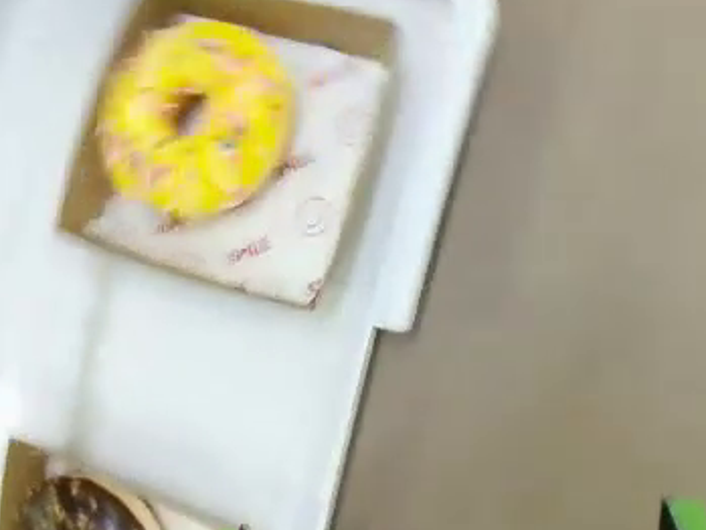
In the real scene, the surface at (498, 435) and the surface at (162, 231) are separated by 18.7 cm, point to point.
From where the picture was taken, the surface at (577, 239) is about 30.9 cm away.
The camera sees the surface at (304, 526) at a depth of 32.0 cm.
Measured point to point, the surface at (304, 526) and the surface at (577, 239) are 17.9 cm apart.
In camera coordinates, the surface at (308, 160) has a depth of 33.9 cm.
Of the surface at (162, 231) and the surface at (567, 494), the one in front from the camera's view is the surface at (567, 494).
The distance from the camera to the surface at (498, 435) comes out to 31.1 cm.
